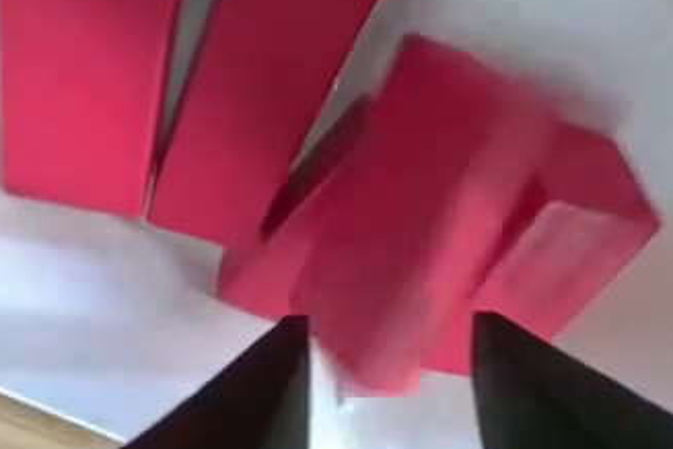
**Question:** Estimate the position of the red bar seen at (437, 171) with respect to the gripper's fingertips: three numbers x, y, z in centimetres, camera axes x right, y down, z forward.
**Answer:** (0.7, -2.7, 0.5)

